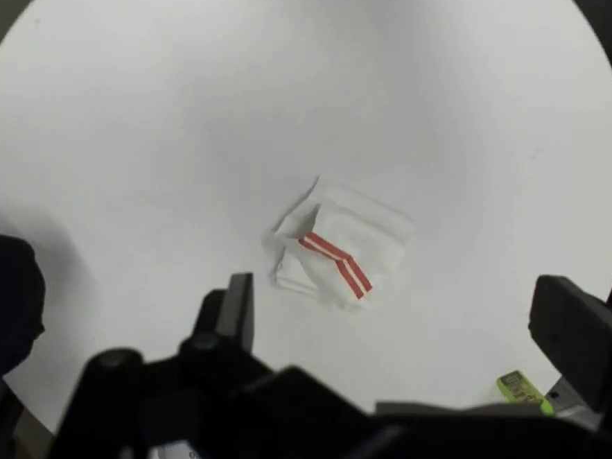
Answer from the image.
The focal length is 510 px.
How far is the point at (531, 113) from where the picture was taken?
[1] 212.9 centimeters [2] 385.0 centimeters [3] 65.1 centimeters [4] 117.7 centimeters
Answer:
3
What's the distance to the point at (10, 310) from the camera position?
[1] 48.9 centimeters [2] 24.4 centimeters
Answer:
1
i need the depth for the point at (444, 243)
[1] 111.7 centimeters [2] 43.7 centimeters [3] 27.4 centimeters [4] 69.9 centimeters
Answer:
4
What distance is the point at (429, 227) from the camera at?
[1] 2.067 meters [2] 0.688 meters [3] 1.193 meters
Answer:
2
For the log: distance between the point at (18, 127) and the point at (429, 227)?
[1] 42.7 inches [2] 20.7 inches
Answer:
2
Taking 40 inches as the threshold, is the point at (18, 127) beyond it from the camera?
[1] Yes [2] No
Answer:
2
